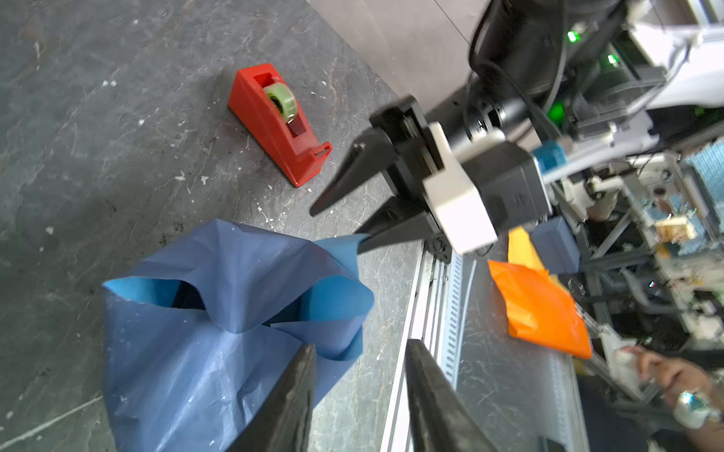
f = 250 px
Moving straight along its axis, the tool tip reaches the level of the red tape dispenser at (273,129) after 295 mm.
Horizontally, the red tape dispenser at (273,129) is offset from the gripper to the left.
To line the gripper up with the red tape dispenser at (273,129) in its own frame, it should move 118 mm left and 31 mm up.
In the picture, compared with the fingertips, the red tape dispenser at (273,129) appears higher.
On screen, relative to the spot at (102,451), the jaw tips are higher.
